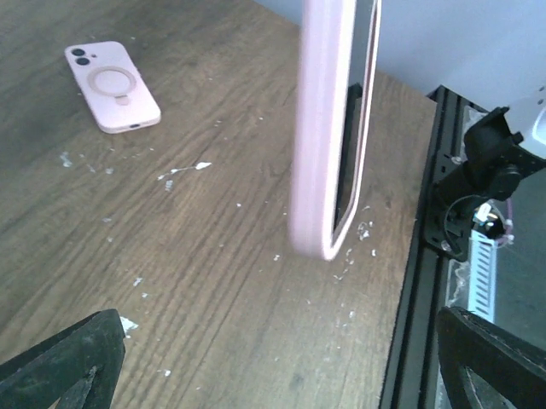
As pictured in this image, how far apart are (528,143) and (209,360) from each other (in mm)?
401

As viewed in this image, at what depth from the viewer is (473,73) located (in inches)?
25.76

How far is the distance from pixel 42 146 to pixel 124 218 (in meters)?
0.129

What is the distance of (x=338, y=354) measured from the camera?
346 mm

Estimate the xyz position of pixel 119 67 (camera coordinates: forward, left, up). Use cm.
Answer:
(44.6, 21.2, 18.8)

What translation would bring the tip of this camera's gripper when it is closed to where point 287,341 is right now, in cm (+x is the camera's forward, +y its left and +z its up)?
(24.4, -1.1, -10.1)

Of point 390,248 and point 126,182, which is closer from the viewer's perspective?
point 126,182

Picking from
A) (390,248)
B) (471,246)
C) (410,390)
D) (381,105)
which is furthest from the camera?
(381,105)

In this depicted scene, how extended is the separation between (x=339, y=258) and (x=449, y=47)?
50.4 cm

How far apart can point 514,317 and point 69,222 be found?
547 mm

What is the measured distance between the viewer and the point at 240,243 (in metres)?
0.379

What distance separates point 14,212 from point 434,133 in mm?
626

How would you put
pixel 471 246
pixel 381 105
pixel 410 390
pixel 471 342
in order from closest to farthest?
pixel 471 342
pixel 410 390
pixel 471 246
pixel 381 105

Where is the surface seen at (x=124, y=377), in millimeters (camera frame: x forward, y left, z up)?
(284, 130, -146)

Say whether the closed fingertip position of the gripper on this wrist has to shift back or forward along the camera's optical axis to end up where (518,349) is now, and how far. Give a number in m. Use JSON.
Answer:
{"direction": "back", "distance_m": 0.030}

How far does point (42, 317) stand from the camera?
288 mm

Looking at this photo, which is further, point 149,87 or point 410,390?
point 149,87

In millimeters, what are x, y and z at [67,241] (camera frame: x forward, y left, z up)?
(326, 206, -34)

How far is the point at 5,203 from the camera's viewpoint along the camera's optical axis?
0.328 m

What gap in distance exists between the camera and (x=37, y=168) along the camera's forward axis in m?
0.355

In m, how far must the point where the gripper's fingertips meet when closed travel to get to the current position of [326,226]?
0.033

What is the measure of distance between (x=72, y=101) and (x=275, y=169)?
267 millimetres

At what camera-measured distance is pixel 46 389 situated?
0.213 ft

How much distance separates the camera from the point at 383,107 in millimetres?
595

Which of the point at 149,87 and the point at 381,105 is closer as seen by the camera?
the point at 149,87

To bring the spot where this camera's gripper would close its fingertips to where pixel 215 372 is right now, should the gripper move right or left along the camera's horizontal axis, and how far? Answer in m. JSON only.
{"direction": "left", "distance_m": 0.057}

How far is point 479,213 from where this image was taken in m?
0.513
